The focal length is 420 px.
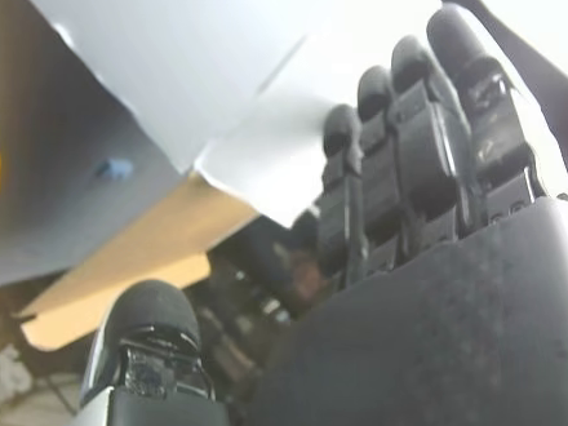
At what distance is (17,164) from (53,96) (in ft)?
0.240

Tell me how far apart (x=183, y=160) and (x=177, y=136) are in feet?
0.037

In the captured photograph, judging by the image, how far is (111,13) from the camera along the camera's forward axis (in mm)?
209

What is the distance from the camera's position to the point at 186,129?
0.198 metres

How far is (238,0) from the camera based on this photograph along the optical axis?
18.2cm

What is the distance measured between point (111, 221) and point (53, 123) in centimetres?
21.3

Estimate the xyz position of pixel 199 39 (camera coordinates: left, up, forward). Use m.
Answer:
(0.036, 0.075, 0.191)

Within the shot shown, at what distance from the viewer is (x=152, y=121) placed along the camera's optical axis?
0.672 ft

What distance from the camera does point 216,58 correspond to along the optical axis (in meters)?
0.188

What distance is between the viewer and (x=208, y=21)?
7.40 inches

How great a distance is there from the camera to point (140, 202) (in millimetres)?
575

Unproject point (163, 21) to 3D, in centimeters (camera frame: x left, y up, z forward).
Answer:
(5.3, 8.5, 19.7)

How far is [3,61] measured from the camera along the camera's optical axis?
0.299 m

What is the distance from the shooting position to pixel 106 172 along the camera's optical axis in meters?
0.473

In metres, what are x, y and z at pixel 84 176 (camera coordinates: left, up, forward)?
(0.192, 0.037, 0.456)

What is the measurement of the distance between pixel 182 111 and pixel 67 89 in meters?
0.200

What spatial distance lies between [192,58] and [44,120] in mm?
222

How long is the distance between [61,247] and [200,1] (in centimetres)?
42.7
